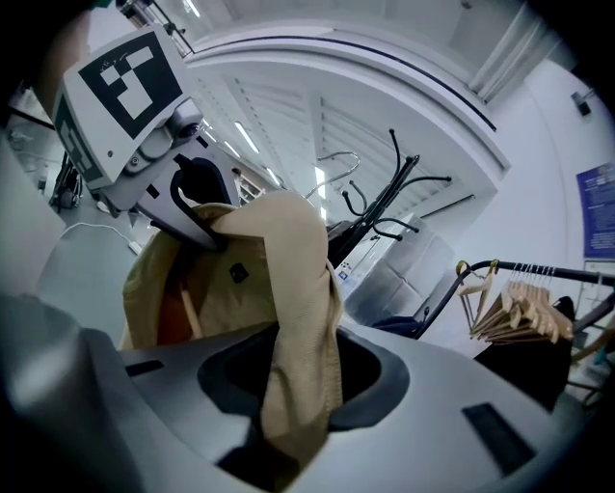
Question: Report the depth value at the surface at x=301, y=262. Give it in metres. Round it.
Answer: 0.10m

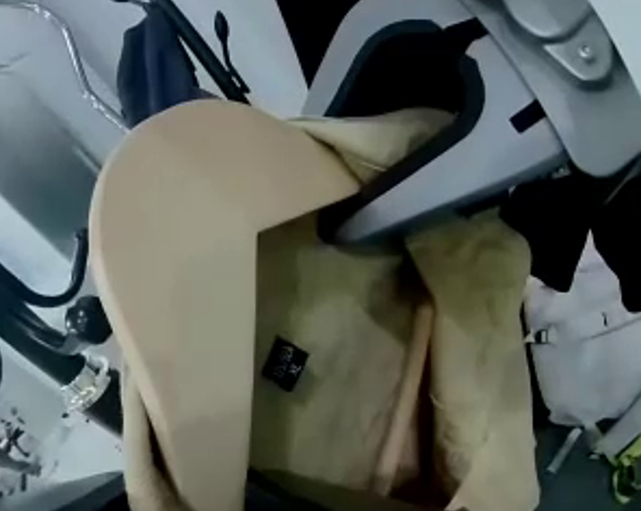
Question: Report the depth value at the surface at x=100, y=330. Give it in metres. Round it.
Answer: 0.11m

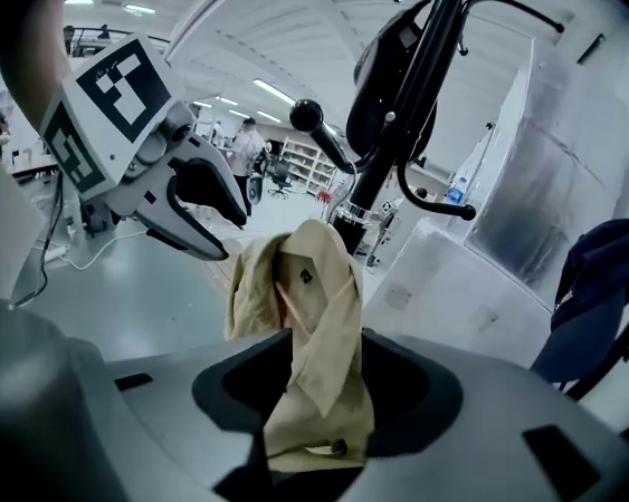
Question: Report the depth value at the surface at x=302, y=102. Give it in metres. Round it.
Answer: 0.09m

